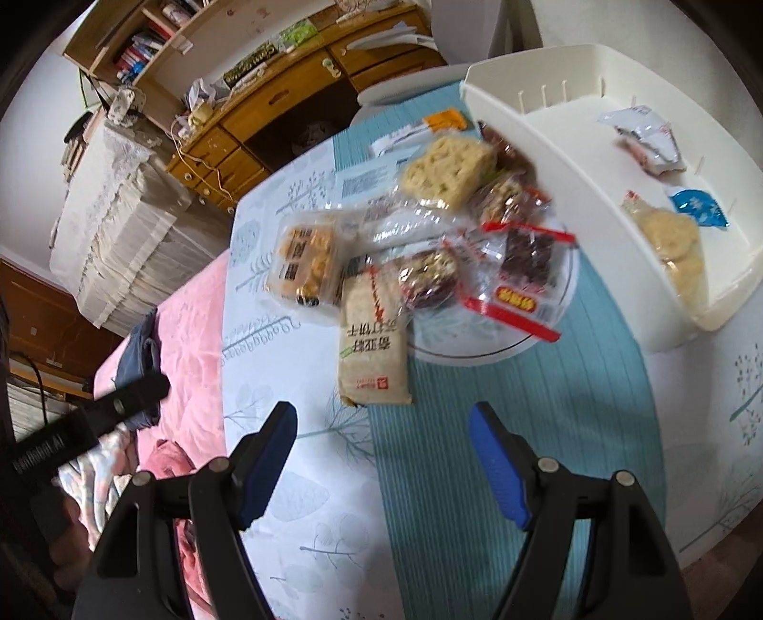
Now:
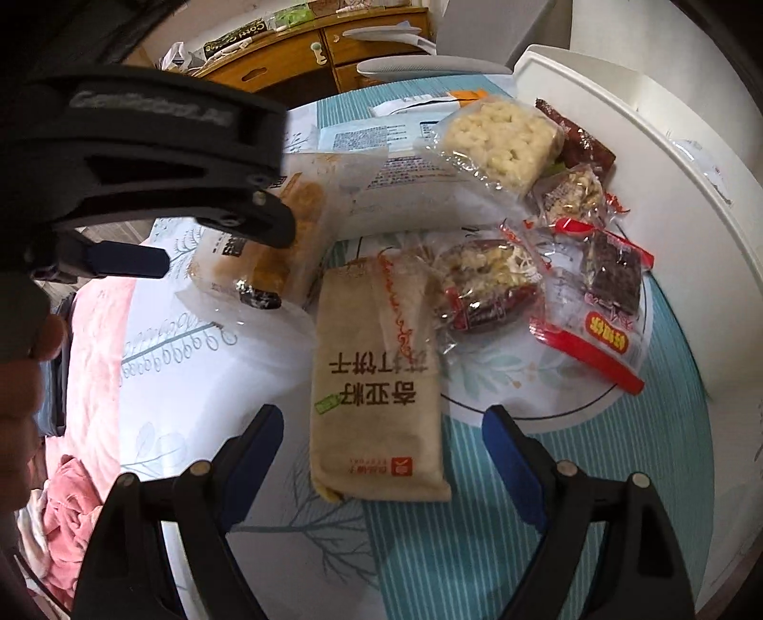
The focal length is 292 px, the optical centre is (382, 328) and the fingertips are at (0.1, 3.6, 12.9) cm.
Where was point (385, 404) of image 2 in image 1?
[374, 350]
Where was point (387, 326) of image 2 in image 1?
[373, 308]
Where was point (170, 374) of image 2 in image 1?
[259, 351]
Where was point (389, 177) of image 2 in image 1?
[376, 212]
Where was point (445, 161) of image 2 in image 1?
[401, 202]
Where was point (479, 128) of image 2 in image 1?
[421, 171]
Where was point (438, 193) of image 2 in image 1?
[404, 221]
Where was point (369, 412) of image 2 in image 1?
[366, 355]
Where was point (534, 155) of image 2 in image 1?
[458, 183]
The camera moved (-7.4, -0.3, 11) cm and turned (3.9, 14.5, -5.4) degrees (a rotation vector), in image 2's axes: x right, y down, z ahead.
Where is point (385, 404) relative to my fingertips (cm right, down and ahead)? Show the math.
Match in image 1: (374, 350)
Lens distortion: small
Without the rotation = (374, 350) rotated by (-3.9, -14.5, 5.4) degrees = (294, 367)
Parallax in x = 294 - 385 = -91 px
Pixels from centre = 294 - 382 = -88 px
Depth = (focal length × move right - pixels from centre × move ahead) / parallax = (292 × (-7.4) - (-88) × 11) / (-91) = (-2160.8 - (-968)) / (-91) = -1192.8 / (-91) = 13.1 cm
Right of the camera = (x - centre x) × depth / focal length = (385 - 382) × 13.1 / 292 = 0.1 cm
Down from the camera = (y - centre y) × depth / focal length = (404 - 328) × 13.1 / 292 = 3.4 cm
Offset = (right, down, depth) - fingertips = (0.1, 3.4, 13.1) - (0.1, 3.6, 12.9) = (0.0, -0.2, 0.2) cm
Between the fingers? yes
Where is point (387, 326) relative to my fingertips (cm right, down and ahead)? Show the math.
Match in image 1: (373, 308)
Lens distortion: small
Without the rotation = (373, 308) rotated by (-3.9, -14.5, 5.4) degrees = (298, 323)
Parallax in x = 298 - 387 = -89 px
Pixels from centre = 298 - 382 = -84 px
Depth = (focal length × move right - pixels from centre × move ahead) / parallax = (292 × (-7.4) - (-84) × 11) / (-89) = (-2160.8 - (-924)) / (-89) = -1236.8 / (-89) = 13.9 cm
Right of the camera = (x - centre x) × depth / focal length = (387 - 382) × 13.9 / 292 = 0.2 cm
Down from the camera = (y - centre y) × depth / focal length = (326 - 328) × 13.9 / 292 = -0.1 cm
Offset = (right, down, depth) - fingertips = (0.2, -0.1, 13.9) - (0.1, 3.6, 12.9) = (0.1, -3.7, 1.0) cm
Between the fingers? no
